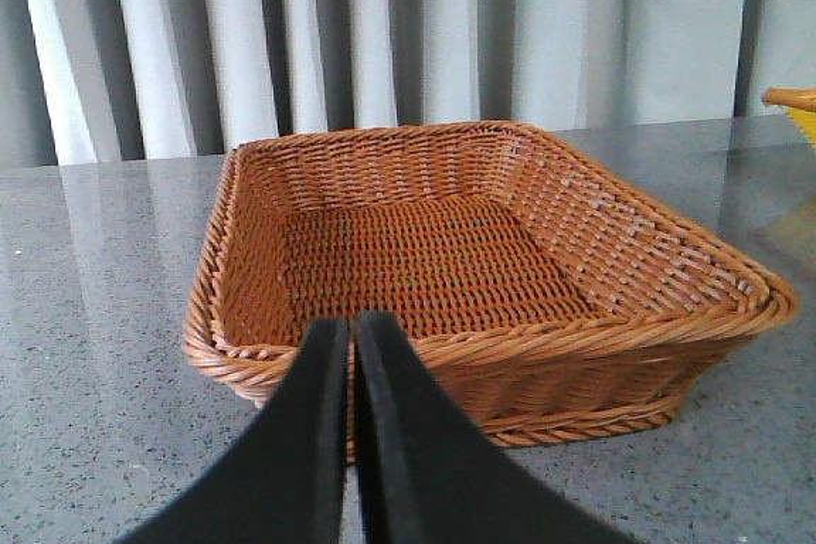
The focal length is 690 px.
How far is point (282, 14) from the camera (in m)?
0.763
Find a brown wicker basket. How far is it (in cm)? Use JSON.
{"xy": [556, 296], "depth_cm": 39.2}
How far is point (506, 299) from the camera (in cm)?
39.2
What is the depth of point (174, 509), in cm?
6.5
